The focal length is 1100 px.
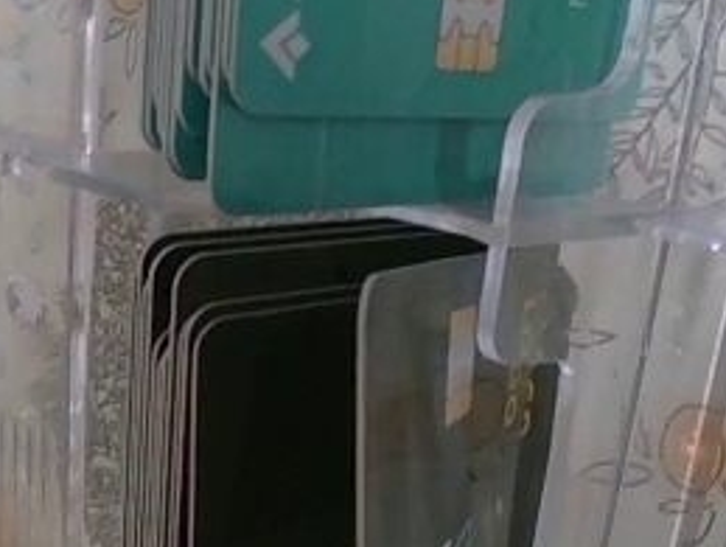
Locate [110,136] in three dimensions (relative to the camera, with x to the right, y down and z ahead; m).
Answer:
(-0.050, -0.027, 0.221)

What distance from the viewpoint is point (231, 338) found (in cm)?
9.0

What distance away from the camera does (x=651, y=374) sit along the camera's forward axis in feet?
0.507

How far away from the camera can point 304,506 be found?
9.5cm

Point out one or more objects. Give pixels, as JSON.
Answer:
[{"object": "dark card", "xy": [444, 497]}]

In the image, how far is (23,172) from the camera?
9.46 inches

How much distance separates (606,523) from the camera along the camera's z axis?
0.162m

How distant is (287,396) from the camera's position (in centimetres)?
9.3

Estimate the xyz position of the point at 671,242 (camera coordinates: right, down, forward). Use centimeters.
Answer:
(4.2, -0.4, 15.0)

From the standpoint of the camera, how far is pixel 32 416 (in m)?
0.251

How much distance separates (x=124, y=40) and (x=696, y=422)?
0.129m

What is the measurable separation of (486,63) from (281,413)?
1.63 inches

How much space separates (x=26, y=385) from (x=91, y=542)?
0.039 m

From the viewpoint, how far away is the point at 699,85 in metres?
0.145

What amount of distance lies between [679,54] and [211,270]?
0.084m
